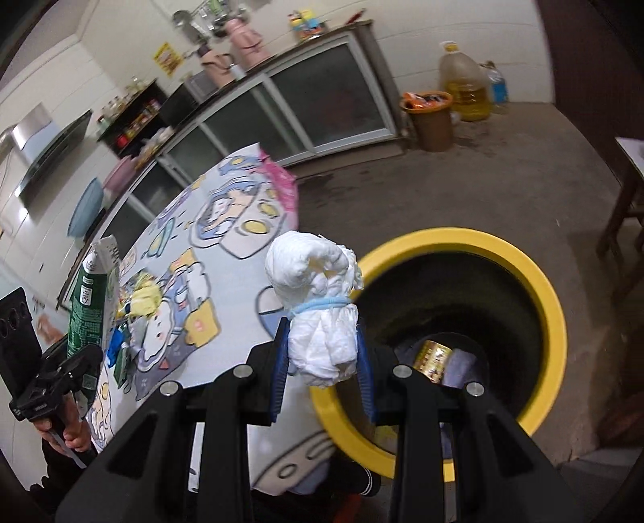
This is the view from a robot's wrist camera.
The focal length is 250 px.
(1) 20 centimeters — is the point at x=388, y=322 closer than that to the camera?
Options: No | Yes
Solution: No
(2) How far apart, point to point, are the gold can seen at x=435, y=356 and the crumpled yellow scrap seen at x=145, y=302?
Options: 30.2 centimeters | 104.1 centimeters | 56.0 centimeters
Solution: 56.0 centimeters
(3) Farther one, the crumpled yellow scrap seen at x=145, y=302 or the point at x=234, y=292?
Options: the crumpled yellow scrap seen at x=145, y=302 | the point at x=234, y=292
Solution: the crumpled yellow scrap seen at x=145, y=302
(4) How far is it from the point at x=234, y=292 over to the point at x=271, y=178?
Options: 45.4 centimeters | 68.4 centimeters
Solution: 45.4 centimeters
(5) Give me the depth of the gold can seen at x=435, y=356.
Options: 38.4 centimeters | 19.5 centimeters
Solution: 38.4 centimeters
(6) What's the distance from my viewpoint to the brown bin seen at x=433, y=121?
Options: 95.4 centimeters | 299.9 centimeters | 204.7 centimeters | 139.7 centimeters
Solution: 95.4 centimeters
(7) Let me know how far beyond the point at x=258, y=407 the point at x=466, y=170 sits along the viewing direction.
Options: 172.2 centimeters | 241.8 centimeters | 87.3 centimeters | 122.6 centimeters
Solution: 87.3 centimeters
(8) what is distance between the brown bin seen at x=433, y=121 and the point at x=258, y=407
Options: 126.5 centimeters | 64.0 centimeters | 249.7 centimeters | 493.3 centimeters
Solution: 126.5 centimeters
